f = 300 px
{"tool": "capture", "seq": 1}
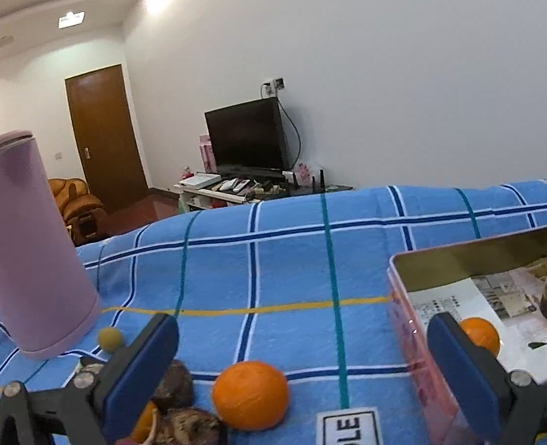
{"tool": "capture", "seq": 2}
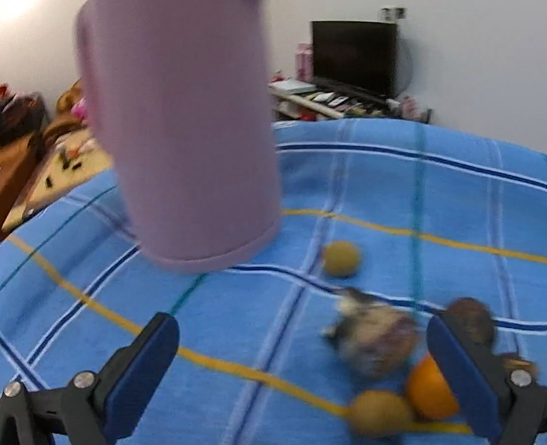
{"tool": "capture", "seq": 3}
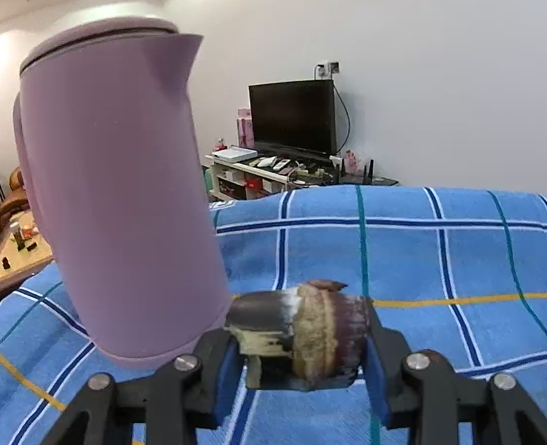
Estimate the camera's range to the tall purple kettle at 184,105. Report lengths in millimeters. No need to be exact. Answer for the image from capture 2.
It's about 157 millimetres away.
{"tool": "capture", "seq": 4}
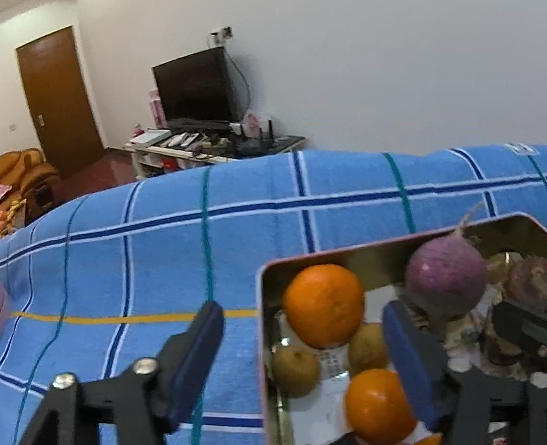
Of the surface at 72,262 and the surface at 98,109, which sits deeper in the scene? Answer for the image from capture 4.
The surface at 98,109 is more distant.
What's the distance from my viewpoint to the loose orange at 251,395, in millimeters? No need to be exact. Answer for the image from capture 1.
Looks like 147 millimetres.
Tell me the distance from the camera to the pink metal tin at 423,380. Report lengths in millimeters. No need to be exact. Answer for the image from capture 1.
Its depth is about 138 millimetres.
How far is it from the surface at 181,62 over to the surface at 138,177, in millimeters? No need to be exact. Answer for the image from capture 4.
Looks like 1175 millimetres.
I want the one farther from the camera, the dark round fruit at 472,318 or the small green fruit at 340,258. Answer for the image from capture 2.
My answer is the small green fruit.
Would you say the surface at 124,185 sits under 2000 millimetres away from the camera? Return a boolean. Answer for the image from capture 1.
false
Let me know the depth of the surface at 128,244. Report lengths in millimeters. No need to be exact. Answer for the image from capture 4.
Approximately 238 millimetres.
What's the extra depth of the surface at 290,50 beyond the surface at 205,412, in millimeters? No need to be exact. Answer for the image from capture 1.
Around 1378 millimetres, I think.
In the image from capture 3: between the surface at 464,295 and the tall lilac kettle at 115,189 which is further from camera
It would be the surface at 464,295.
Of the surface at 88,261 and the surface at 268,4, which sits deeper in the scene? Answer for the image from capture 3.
Probably the surface at 268,4.
